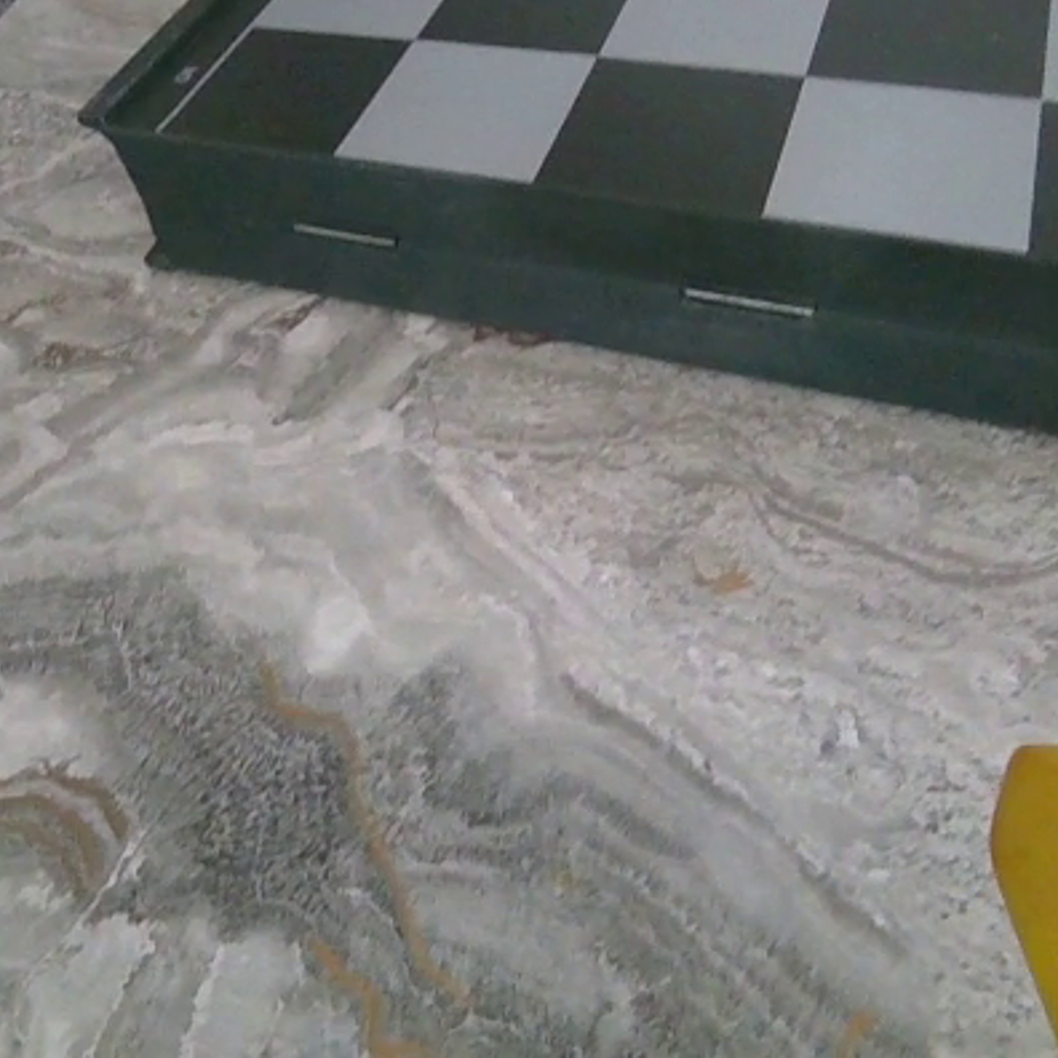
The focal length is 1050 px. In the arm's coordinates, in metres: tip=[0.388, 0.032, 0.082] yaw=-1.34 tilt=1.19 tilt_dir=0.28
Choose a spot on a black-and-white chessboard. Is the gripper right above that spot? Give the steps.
Black-and-white chessboard: pixel (784, 17)
Where the gripper would land: (516, 996)
Error right in the picture ~ 0.062 m
Error up in the picture ~ 0.160 m
Picture right, in the arm's axes = (cos(yaw), sin(yaw)) = (cos(-1.34), sin(-1.34)) = (0.229, -0.973)
Picture up, in the arm's axes = (-sin(yaw), cos(yaw)) = (0.973, 0.229)
Move = error right * picture right + error up * picture up = 0.062 * (0.229, -0.973) + 0.160 * (0.973, 0.229) = (0.170, -0.024) m
New position = tip + move = (0.388, 0.032) + (0.170, -0.024) = (0.558, 0.008) m
Distance to move = sqrt(0.170**2 + (-0.024)**2) = 0.172 m
Lined up (within 0.02 m)? 0.172 >= 0.02, so no
